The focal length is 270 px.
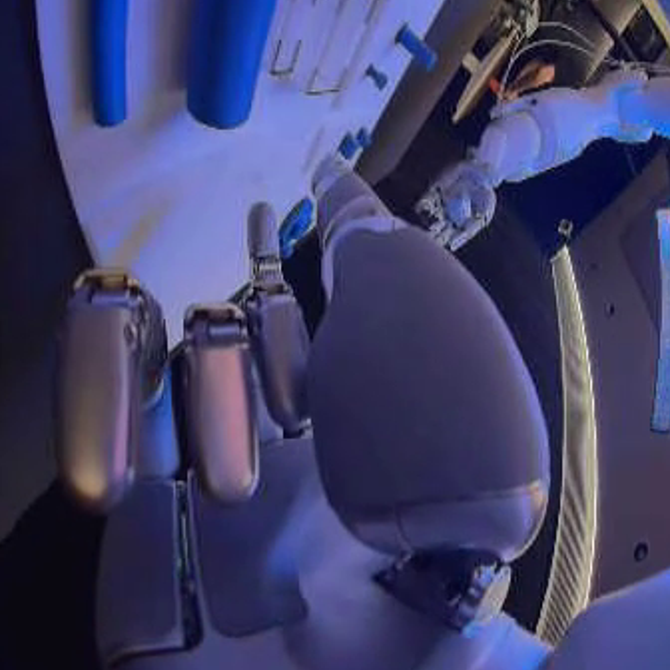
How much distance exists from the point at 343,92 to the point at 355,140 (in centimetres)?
7.0

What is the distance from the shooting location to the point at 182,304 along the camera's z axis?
0.24 metres

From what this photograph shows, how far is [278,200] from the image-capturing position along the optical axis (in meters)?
0.28

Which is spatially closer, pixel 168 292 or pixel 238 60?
pixel 238 60

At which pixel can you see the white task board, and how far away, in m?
(170, 178), 0.128 m

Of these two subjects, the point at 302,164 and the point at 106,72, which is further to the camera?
the point at 302,164

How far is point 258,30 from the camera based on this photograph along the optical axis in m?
0.07

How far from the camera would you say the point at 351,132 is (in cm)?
29.5

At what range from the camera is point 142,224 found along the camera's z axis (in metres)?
0.13

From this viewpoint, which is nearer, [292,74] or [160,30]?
[160,30]

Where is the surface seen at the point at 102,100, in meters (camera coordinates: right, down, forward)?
(-0.082, -0.061, 0.056)

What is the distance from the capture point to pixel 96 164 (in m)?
0.08

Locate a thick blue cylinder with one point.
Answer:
(228, 38)

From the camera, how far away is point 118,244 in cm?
12.4

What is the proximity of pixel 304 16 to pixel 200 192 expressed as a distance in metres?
0.11

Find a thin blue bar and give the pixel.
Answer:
[106,38]

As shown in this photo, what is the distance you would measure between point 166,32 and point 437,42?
16.63 inches

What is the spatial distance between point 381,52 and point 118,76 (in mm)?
247

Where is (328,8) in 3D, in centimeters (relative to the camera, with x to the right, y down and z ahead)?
(-0.2, -14.6, 10.5)

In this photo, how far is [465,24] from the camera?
323 mm
